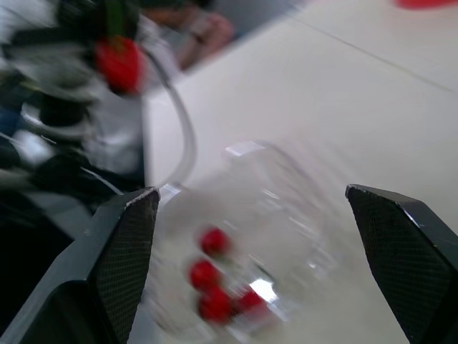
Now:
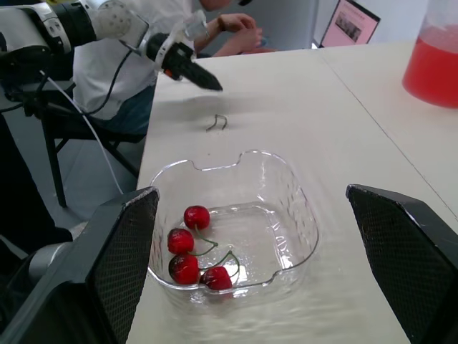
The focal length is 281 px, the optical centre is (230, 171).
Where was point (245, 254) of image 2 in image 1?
[274, 264]
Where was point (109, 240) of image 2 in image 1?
on the gripper
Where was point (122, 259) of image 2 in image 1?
on the gripper
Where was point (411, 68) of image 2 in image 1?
out of view
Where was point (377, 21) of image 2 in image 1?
out of view
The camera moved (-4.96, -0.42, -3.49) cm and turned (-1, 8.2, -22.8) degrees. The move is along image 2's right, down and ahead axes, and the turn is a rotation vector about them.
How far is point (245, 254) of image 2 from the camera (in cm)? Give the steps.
Same point in image 1: (274, 264)
Lens distortion: small
Corrected for the turn = (274, 264) rotated by (1, -8.2, 22.8) degrees = (196, 260)
Shift in x = 196 − 245 = -49 px
Pixels from centre = 196 − 230 = -34 px
Depth = (focal length × move right − pixels from centre × move ahead) / shift = (281 × (-4.96) − (-34) × (-3.49)) / (-49) = (-1393.76 − 118.66) / (-49) = -1512.42 / (-49) = 30.9 cm
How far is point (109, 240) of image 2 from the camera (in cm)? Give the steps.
Same point in image 1: it moves with the camera, so can't triangulate
Depth by eye ≈ 6.2 cm
